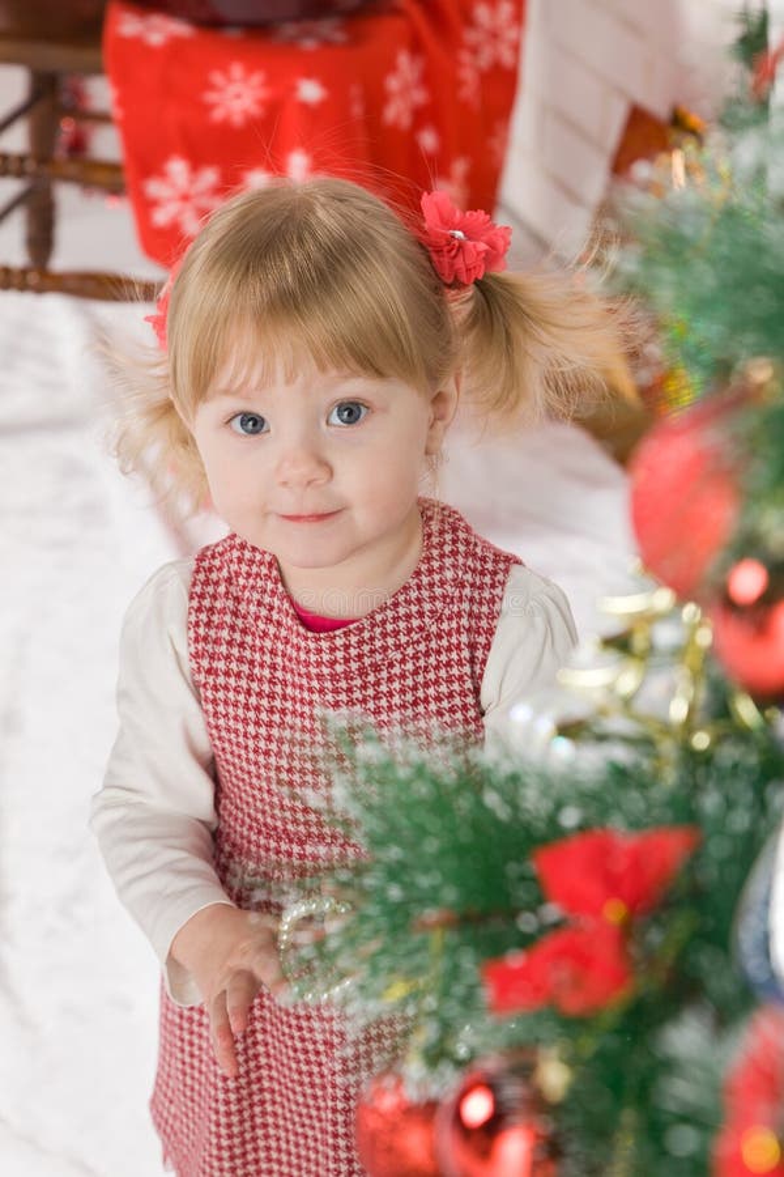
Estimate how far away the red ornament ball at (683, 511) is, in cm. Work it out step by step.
Edge pixels: (687, 408), (687, 600)
Physical size ≈ 6.6 cm
Apparent size = 600 - 408 = 192 px
Focal length ≈ 2860 px
Depth = focal length · physical size / apparent size = 2860 · 6.6 / 192 = 98.3 cm
